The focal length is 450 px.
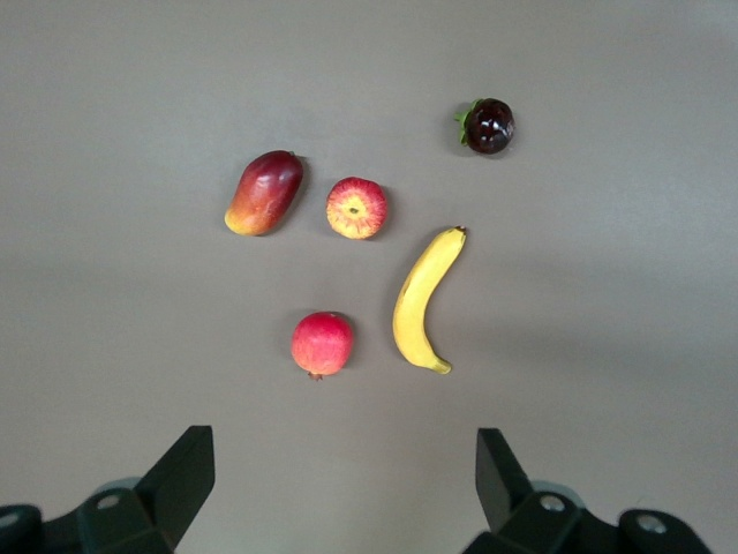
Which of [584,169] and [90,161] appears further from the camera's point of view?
[90,161]

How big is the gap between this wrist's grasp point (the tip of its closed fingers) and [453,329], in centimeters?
44.5

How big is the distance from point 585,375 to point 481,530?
27.0 cm

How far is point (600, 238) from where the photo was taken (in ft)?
1.824

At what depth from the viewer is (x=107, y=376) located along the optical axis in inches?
25.71

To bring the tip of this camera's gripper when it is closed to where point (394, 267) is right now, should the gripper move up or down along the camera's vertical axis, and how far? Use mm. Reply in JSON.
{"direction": "up", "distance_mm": 82}

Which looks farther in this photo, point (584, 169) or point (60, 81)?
point (60, 81)

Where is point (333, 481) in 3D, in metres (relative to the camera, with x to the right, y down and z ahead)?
(-0.056, 0.290, 0.647)

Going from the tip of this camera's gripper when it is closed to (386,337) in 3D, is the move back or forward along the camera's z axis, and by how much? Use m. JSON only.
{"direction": "forward", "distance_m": 0.440}

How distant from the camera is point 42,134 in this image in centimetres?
60.0

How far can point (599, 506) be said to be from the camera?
0.614m

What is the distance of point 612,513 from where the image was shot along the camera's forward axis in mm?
614

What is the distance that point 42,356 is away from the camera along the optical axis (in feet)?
2.154

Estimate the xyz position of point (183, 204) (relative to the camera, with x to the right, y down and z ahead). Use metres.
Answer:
(-0.254, -0.104, 0.599)

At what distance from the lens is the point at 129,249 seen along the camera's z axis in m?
0.617

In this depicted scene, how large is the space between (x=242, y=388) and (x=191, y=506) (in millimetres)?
527

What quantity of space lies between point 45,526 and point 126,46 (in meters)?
0.638

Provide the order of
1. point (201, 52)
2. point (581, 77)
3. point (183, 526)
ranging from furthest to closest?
point (201, 52) > point (581, 77) > point (183, 526)

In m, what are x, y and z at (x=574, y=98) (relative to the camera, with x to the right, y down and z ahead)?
(0.243, -0.220, 0.533)

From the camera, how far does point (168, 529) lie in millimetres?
123

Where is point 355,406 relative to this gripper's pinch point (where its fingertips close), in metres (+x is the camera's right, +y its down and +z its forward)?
(-0.013, 0.112, 0.460)

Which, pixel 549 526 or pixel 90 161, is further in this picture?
pixel 90 161

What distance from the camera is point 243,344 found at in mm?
625

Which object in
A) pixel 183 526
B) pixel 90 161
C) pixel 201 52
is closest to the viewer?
pixel 183 526

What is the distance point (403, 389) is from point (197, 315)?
304mm

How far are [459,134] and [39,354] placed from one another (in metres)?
0.675

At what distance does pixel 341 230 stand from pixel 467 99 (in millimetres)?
223
